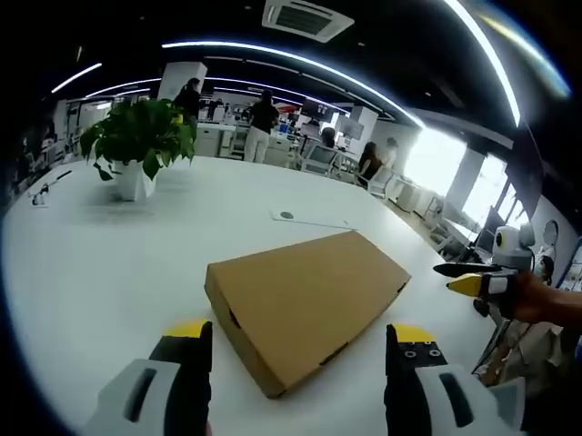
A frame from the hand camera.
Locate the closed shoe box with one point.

(305, 303)

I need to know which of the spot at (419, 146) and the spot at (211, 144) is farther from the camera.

spot at (419, 146)

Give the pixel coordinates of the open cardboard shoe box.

no open cardboard shoe box visible

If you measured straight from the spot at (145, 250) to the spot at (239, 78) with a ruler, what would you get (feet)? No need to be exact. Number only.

19

